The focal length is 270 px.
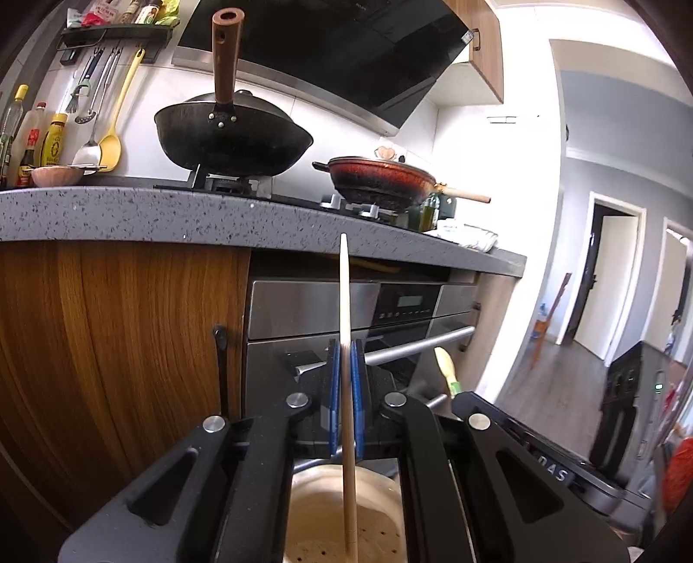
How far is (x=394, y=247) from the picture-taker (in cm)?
36.2

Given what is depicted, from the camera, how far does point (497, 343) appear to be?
987 mm

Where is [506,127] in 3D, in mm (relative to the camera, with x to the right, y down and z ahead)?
(741, -710, 889)

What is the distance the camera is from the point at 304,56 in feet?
1.968

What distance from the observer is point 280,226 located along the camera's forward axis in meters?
0.252

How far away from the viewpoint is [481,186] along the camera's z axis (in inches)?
40.50

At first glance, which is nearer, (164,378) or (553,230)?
(164,378)

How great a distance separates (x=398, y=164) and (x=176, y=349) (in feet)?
2.011

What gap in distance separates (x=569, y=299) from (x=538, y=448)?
371.3 centimetres

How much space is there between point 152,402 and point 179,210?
227mm

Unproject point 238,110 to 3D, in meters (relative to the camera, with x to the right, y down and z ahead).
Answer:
(-0.163, -0.273, 0.330)

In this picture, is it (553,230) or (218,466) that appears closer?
(218,466)

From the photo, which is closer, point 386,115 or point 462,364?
point 462,364

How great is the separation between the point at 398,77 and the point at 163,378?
109.0cm

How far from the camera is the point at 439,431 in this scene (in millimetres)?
67

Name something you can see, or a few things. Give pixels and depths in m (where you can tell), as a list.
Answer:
- red pan [380, 180]: 0.631 m
- cream utensil holder [321, 516]
- black wok [233, 139]: 0.372 m
- pale wooden chopstick [345, 303]
- grey speckled counter [129, 217]: 0.161 m

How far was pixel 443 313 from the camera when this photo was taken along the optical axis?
0.575 m

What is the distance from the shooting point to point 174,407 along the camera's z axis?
10.00 inches
